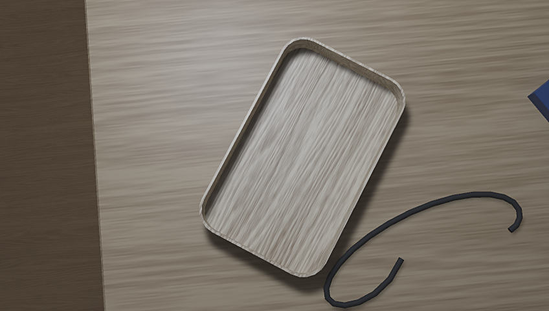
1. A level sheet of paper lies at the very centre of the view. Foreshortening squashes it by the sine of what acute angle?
83 deg.
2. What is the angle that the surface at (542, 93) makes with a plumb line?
90 deg.
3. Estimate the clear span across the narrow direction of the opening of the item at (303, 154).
11.1cm.
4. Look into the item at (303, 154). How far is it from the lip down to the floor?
2.6cm.
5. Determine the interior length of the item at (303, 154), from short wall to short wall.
18.0cm.
